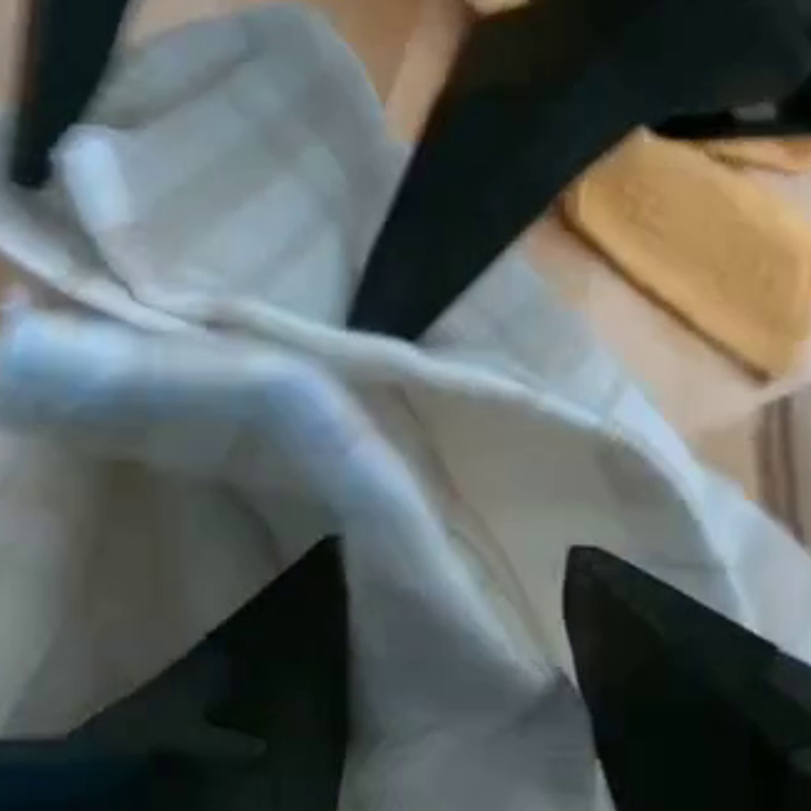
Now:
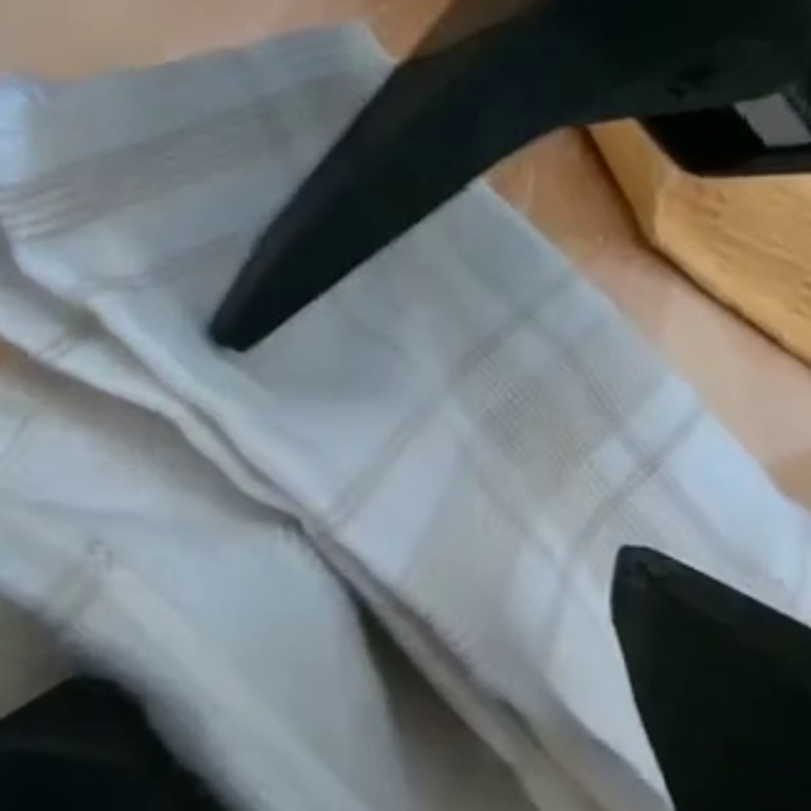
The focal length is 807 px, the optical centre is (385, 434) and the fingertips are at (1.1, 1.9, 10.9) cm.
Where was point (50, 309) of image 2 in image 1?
[58, 241]
